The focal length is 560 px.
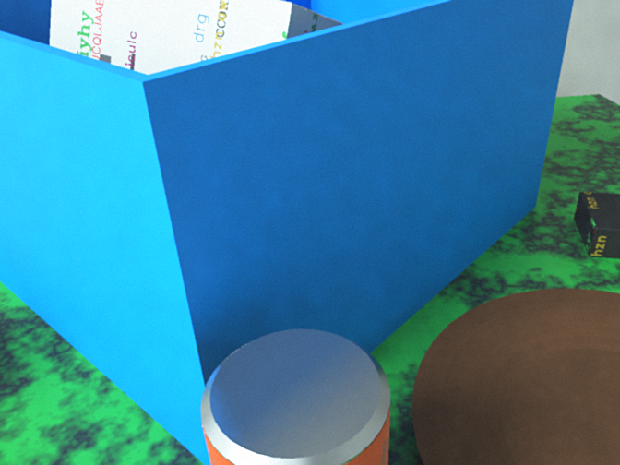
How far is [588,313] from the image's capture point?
391 millimetres

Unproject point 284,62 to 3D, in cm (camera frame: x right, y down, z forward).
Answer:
(-1.1, -7.2, 23.8)

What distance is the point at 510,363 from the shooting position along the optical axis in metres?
0.362

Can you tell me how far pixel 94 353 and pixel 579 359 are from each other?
324mm

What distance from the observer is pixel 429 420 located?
31.7 centimetres

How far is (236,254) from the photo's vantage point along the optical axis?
10.05 inches

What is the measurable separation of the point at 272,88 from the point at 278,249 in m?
0.079

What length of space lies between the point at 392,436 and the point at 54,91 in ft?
0.830

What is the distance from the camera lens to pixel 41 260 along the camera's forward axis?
37.2 cm

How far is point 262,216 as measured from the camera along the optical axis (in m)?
0.260

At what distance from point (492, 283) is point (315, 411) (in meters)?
0.281

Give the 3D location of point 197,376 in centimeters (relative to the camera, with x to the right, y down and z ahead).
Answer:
(-5.3, 6.9, 27.0)

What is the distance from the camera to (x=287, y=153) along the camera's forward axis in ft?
0.846

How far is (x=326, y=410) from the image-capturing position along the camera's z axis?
8.14 inches

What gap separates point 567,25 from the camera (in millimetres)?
457

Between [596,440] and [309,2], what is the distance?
20.73 inches

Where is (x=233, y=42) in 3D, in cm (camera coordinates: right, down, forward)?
(-4.0, -9.9, 29.5)

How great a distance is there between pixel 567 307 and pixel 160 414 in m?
0.288
